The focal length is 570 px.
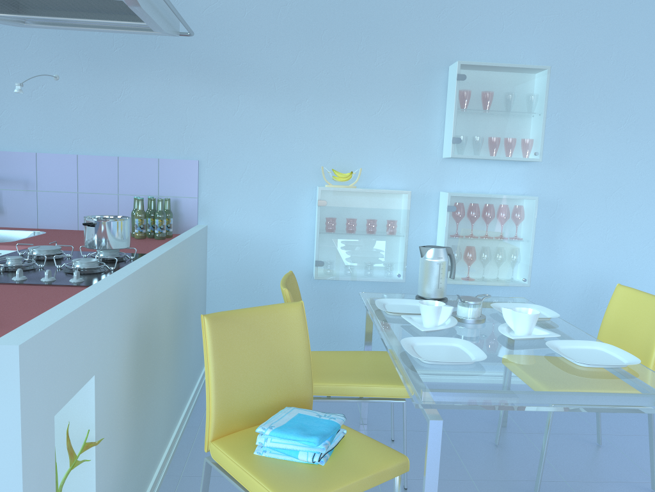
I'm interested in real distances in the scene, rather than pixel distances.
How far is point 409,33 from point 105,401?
222cm

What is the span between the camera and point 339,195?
8.94 feet

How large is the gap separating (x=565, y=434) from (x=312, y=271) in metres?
1.39

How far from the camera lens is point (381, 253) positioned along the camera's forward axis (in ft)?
9.10

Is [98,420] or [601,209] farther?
[601,209]

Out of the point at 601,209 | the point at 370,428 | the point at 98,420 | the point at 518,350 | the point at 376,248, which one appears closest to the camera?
the point at 98,420

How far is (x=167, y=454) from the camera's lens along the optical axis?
206 centimetres

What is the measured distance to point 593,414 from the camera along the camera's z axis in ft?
8.94

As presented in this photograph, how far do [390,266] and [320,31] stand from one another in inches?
47.1

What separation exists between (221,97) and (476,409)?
2047mm

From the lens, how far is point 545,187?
2.94 metres

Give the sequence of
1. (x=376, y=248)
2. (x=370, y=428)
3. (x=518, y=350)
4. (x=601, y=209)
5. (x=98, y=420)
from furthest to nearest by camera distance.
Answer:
(x=601, y=209), (x=376, y=248), (x=370, y=428), (x=518, y=350), (x=98, y=420)

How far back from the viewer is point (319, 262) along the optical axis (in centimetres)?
276

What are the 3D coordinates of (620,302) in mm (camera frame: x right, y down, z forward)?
(1165, 225, 2258)

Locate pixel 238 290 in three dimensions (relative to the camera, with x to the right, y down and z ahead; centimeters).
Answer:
(-46, 23, 292)

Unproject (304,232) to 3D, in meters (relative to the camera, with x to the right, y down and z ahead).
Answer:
(-0.12, -0.07, 2.90)

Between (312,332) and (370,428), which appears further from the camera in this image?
(312,332)

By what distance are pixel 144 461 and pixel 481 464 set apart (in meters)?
1.26

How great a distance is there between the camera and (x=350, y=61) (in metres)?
2.80

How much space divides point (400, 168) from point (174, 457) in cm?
169

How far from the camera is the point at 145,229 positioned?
260 cm

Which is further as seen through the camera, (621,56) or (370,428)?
(621,56)

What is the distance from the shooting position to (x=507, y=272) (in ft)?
9.26
